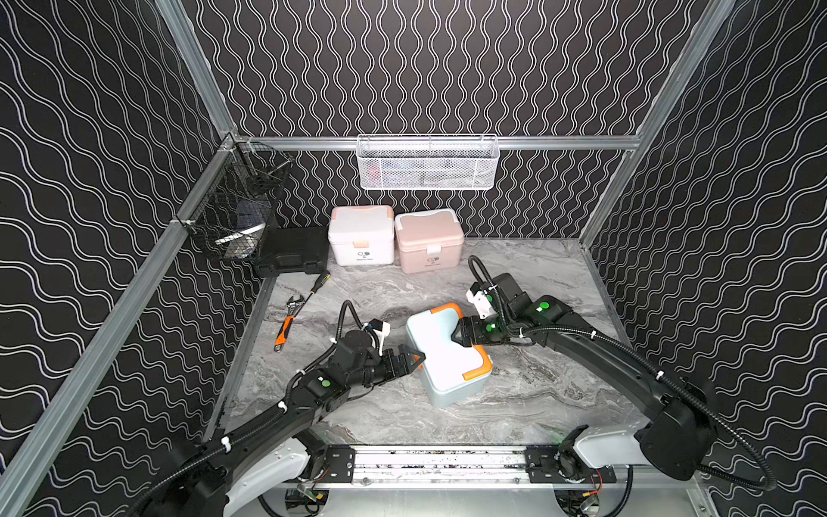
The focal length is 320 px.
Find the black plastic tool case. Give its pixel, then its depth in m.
(290, 248), 1.197 m
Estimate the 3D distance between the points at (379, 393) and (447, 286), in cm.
41.4
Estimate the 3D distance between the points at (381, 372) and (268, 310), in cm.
52.6
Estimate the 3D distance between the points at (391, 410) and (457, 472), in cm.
21.4
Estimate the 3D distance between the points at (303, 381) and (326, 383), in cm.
4.3
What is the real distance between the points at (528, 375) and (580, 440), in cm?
27.3
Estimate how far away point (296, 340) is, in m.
0.969
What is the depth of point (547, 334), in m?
0.539
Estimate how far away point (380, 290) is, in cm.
108.7
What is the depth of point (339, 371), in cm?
63.1
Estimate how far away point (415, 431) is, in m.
0.813
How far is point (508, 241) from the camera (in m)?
1.224
